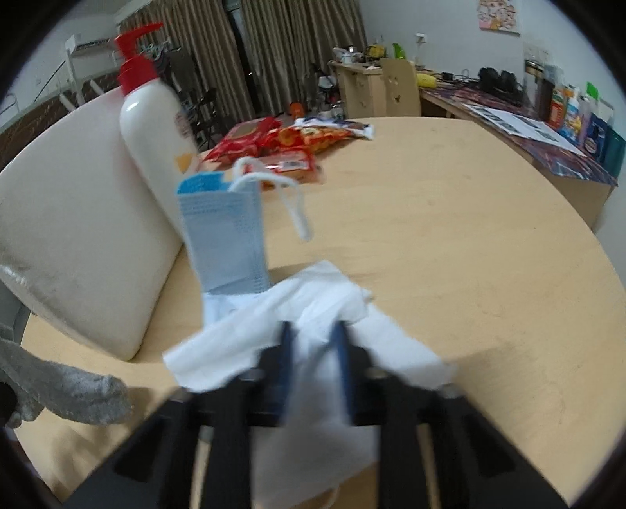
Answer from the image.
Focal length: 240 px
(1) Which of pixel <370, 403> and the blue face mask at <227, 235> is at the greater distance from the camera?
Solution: The blue face mask at <227, 235> is more distant.
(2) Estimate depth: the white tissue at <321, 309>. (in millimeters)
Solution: Its depth is about 132 mm.
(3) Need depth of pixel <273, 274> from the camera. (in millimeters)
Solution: Estimated at 166 mm.
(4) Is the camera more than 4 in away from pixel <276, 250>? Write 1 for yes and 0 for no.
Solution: 1
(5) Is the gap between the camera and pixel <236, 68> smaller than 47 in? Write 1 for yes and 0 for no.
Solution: 0
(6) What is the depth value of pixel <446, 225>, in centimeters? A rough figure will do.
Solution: Its depth is about 17 cm.
